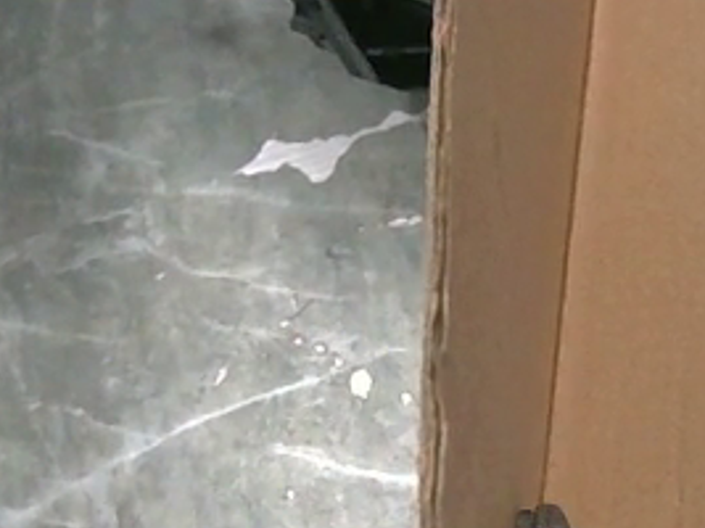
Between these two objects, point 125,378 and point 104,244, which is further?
point 104,244

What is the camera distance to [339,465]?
0.303 m

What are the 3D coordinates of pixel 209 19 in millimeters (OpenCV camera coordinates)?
(-47, -84, 391)

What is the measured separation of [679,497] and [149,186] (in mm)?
248

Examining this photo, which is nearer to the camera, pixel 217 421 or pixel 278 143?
pixel 217 421

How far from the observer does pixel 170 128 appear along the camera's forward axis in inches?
14.88

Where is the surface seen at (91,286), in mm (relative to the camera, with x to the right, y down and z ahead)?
(-84, 9, 364)

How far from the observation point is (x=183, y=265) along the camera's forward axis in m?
0.353

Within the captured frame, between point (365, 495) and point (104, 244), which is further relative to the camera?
point (104, 244)

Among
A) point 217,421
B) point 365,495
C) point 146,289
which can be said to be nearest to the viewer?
point 365,495

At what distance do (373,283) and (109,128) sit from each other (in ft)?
0.398

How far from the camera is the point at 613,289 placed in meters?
0.180

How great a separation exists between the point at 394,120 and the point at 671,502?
8.00 inches

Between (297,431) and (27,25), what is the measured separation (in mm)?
202

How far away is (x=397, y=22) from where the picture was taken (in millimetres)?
302

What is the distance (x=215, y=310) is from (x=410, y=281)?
0.065 meters

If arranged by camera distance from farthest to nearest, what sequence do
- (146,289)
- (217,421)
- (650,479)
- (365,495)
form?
(146,289)
(217,421)
(365,495)
(650,479)

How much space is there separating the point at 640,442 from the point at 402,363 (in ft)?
0.472

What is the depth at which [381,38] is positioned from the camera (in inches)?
12.04

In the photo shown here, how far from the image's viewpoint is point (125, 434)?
336 mm

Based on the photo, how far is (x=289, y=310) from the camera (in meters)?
0.331

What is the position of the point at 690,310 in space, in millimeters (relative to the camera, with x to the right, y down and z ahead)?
(57, 7, 172)

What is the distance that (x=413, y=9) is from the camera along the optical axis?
299 mm
